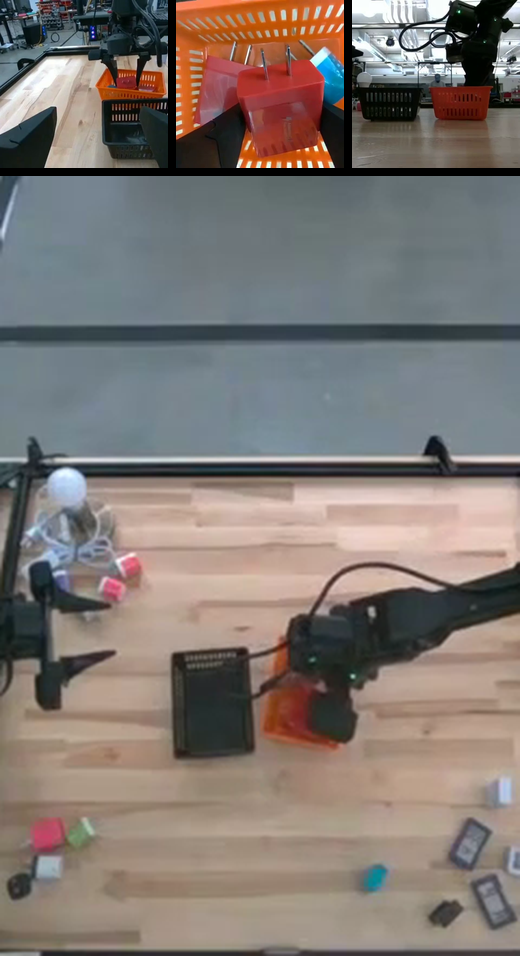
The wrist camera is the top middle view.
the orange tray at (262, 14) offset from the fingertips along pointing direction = 8 millimeters
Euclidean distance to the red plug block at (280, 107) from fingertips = 27 millimeters
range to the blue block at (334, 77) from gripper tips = 40 millimeters
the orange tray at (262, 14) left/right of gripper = Left
